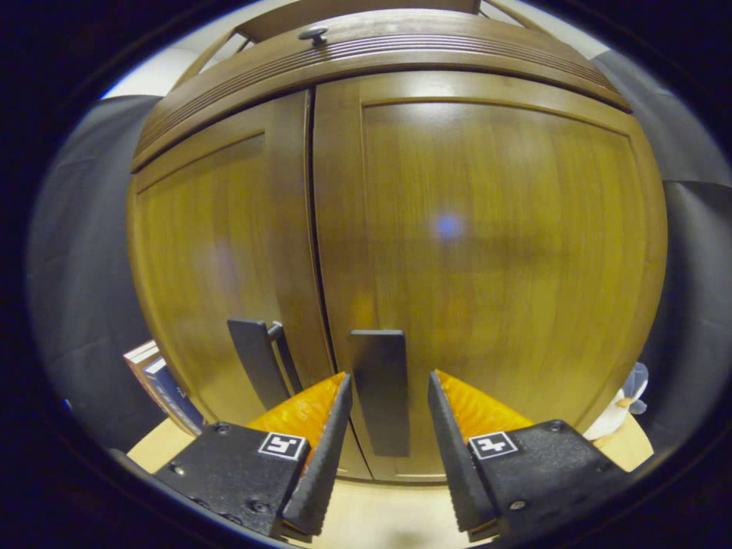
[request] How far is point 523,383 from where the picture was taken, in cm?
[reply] About 14.8cm.
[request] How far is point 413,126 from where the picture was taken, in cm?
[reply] About 11.6cm.
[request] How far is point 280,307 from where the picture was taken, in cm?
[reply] About 15.7cm.
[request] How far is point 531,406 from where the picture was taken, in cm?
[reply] About 14.8cm.
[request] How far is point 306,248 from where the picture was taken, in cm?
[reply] About 14.1cm.
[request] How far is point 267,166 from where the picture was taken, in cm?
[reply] About 13.4cm.
